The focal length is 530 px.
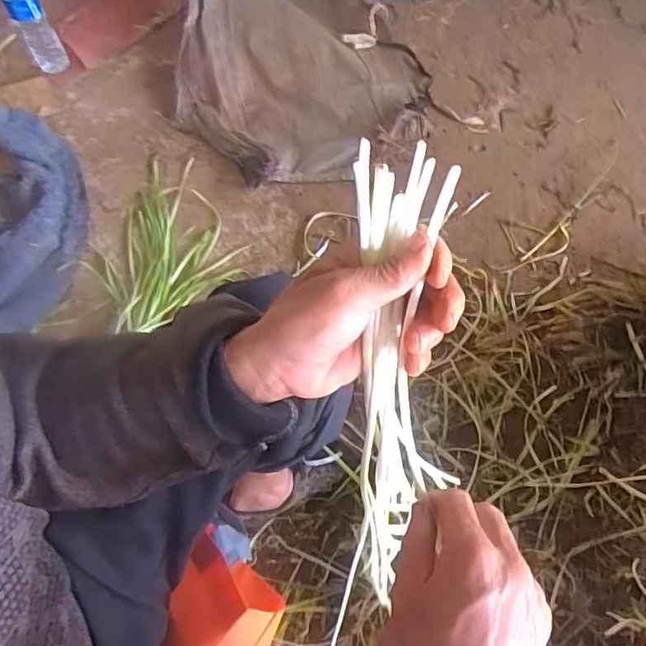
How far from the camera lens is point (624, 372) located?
75.2 centimetres

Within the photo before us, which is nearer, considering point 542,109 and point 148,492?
point 148,492

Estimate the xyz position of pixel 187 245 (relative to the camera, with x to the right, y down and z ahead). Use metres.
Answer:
(-0.246, -0.141, 1.031)

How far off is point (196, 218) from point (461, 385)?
1.923 feet

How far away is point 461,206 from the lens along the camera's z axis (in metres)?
1.02

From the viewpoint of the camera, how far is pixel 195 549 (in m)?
0.54

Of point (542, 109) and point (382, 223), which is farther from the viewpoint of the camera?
point (542, 109)

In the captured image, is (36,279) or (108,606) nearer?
(108,606)

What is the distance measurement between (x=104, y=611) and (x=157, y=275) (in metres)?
0.63

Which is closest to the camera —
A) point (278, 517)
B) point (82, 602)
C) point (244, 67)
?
point (82, 602)

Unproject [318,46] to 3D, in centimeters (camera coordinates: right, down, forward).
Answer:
(-0.2, -59.7, 119.0)

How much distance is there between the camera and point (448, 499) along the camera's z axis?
0.28 meters

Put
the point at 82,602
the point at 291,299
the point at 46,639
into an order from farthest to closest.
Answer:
1. the point at 82,602
2. the point at 46,639
3. the point at 291,299

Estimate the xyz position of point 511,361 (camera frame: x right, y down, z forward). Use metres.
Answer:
(0.313, 0.064, 0.840)

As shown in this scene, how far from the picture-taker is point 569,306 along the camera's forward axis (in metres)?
0.84

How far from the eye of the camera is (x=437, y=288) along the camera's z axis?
0.900 ft

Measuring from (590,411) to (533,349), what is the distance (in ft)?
0.44

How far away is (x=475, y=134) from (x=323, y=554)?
0.88 meters

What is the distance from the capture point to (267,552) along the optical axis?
28.87 inches

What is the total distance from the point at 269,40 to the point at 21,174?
566mm

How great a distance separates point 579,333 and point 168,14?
119.5cm

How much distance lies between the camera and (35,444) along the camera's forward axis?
1.144ft

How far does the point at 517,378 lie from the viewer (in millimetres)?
826
